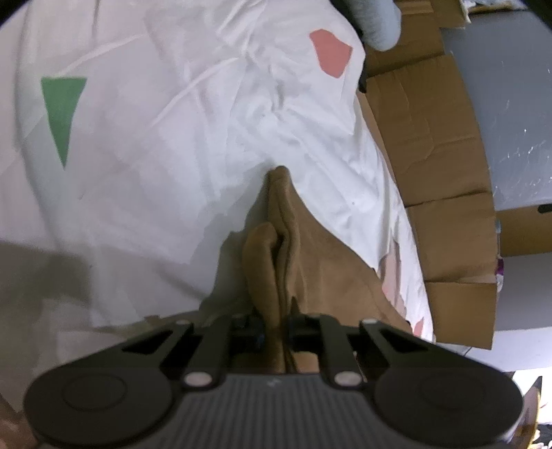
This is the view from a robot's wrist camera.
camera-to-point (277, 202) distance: 7 in.
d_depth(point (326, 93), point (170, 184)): 4 in.
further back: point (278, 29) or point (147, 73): Point (278, 29).
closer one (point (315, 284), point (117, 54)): Point (117, 54).
